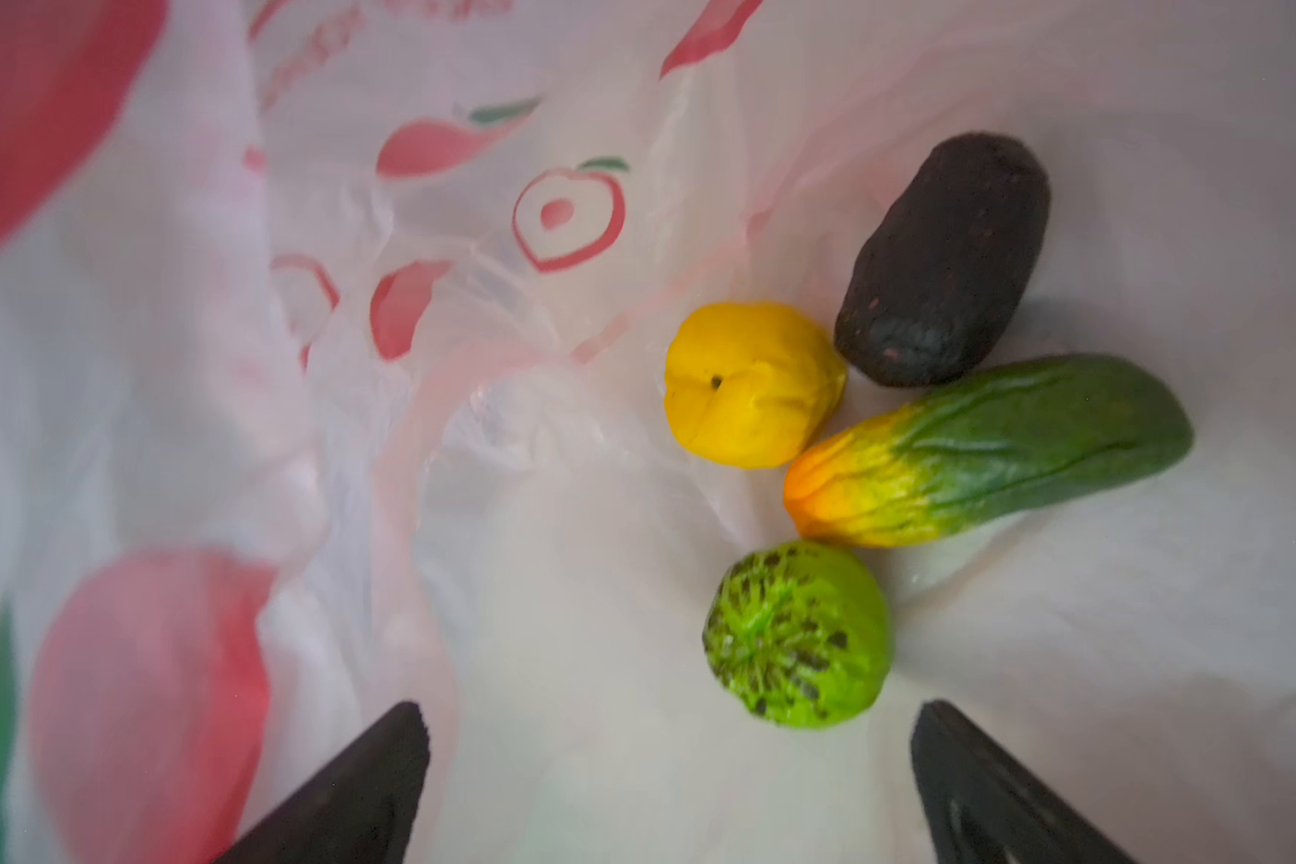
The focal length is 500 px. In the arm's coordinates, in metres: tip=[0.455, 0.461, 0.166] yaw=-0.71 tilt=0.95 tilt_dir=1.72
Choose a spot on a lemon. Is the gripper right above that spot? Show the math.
Lemon: pixel (754, 370)
Where the gripper would land: (945, 603)
Gap right in the picture ~ -0.048 m
Gap up in the picture ~ 0.084 m
Picture right, in the arm's axes = (cos(yaw), sin(yaw)) = (cos(-0.71), sin(-0.71)) = (0.758, -0.652)
Picture up, in the arm's axes = (-sin(yaw), cos(yaw)) = (0.652, 0.758)
Move = gap right * picture right + gap up * picture up = -0.048 * (0.758, -0.652) + 0.084 * (0.652, 0.758) = (0.018, 0.095) m
New position = tip + move = (0.455, 0.461) + (0.018, 0.095) = (0.473, 0.556) m
Distance to move = sqrt(0.018**2 + 0.095**2) = 0.097 m
Lined up (within 0.02 m)? 0.097 >= 0.02, so no
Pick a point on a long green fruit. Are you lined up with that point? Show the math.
Long green fruit: pixel (1032, 434)
Where the gripper would land: (945, 603)
Gap right in the picture ~ 0.037 m
Gap up in the picture ~ 0.057 m
Picture right, in the arm's axes = (cos(yaw), sin(yaw)) = (cos(-0.71), sin(-0.71)) = (0.758, -0.652)
Picture up, in the arm's axes = (-sin(yaw), cos(yaw)) = (0.652, 0.758)
Move = gap right * picture right + gap up * picture up = 0.037 * (0.758, -0.652) + 0.057 * (0.652, 0.758) = (0.065, 0.019) m
New position = tip + move = (0.455, 0.461) + (0.065, 0.019) = (0.520, 0.480) m
Distance to move = sqrt(0.065**2 + 0.019**2) = 0.068 m
Lined up (within 0.02 m)? 0.068 >= 0.02, so no
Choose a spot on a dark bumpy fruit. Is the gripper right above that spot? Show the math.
Dark bumpy fruit: pixel (948, 258)
Where the gripper would land: (945, 603)
Gap right in the picture ~ 0.019 m
Gap up in the picture ~ 0.111 m
Picture right, in the arm's axes = (cos(yaw), sin(yaw)) = (cos(-0.71), sin(-0.71)) = (0.758, -0.652)
Picture up, in the arm's axes = (-sin(yaw), cos(yaw)) = (0.652, 0.758)
Move = gap right * picture right + gap up * picture up = 0.019 * (0.758, -0.652) + 0.111 * (0.652, 0.758) = (0.087, 0.072) m
New position = tip + move = (0.455, 0.461) + (0.087, 0.072) = (0.542, 0.533) m
Distance to move = sqrt(0.087**2 + 0.072**2) = 0.113 m
Lined up (within 0.02 m)? 0.113 >= 0.02, so no
